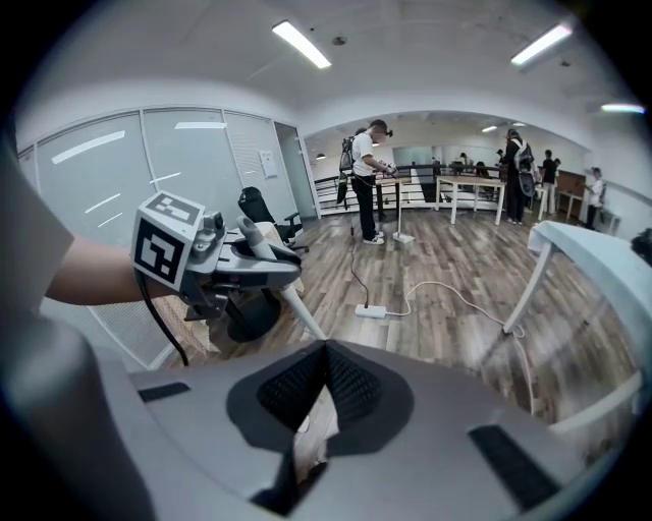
The spot at pixel (292, 326) or the spot at pixel (268, 257), which one's closer? Answer in JSON.
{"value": "spot at pixel (268, 257)"}
If I drew a straight line from the spot at pixel (330, 142) to the spot at pixel (292, 326), how long would it be? Measure in feet. Answer in JSON.
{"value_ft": 16.0}
Say whether the spot at pixel (330, 142) is located less than 6 feet from the camera that shot this. Answer in JSON.
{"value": false}
Is the camera closer to the spot at pixel (270, 190) than to the spot at pixel (361, 171)? Answer in JSON.
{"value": false}
I'm trying to figure out if the spot at pixel (373, 281) or the spot at pixel (278, 219) is closer to the camera. Which? Answer in JSON.
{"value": "spot at pixel (373, 281)"}
Give me the direct distance from the spot at pixel (373, 281) to the spot at pixel (278, 219). Measure in feet. Answer in JSON.
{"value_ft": 6.5}
Based on this photo, what's the distance between the spot at pixel (361, 171) and the spot at pixel (270, 190)? Measure in feet. Answer in JSON.
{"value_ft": 5.1}
